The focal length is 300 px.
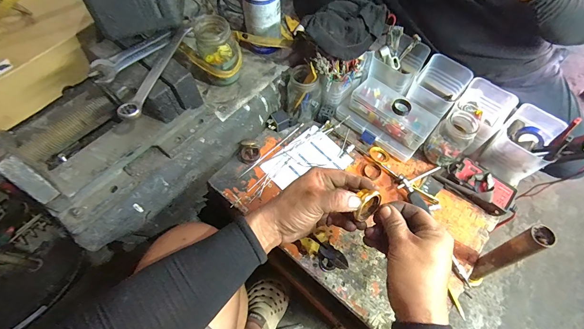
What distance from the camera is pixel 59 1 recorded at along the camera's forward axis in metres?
0.515

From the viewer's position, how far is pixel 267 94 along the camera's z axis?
54.9 centimetres

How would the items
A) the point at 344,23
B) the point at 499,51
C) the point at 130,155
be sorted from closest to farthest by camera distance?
the point at 130,155
the point at 344,23
the point at 499,51

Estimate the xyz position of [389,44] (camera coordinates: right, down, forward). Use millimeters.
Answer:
(192, -235, 565)

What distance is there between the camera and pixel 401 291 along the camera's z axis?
322 millimetres

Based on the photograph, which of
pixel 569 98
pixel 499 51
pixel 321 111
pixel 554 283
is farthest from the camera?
pixel 554 283

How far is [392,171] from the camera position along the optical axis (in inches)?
21.49

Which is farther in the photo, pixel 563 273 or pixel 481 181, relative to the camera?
pixel 563 273

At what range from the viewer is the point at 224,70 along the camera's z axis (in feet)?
1.598

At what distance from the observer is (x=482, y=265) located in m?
0.459

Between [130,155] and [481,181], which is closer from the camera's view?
[130,155]

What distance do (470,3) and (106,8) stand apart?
0.667 m

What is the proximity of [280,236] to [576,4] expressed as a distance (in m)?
0.642

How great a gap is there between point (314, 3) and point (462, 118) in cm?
35.2

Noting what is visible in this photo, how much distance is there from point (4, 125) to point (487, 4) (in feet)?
2.983

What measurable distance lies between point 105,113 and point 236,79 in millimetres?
212

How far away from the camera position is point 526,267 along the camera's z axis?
0.911 m

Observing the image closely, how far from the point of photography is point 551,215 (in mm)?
980

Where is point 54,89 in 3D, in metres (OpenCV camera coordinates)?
(-0.386, -0.123, 0.514)

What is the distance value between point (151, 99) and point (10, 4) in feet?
0.842

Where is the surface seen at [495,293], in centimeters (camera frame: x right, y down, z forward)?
(63.4, 39.9, 88.5)

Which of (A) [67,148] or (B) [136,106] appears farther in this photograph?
(A) [67,148]

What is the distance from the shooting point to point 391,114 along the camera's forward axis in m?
0.551
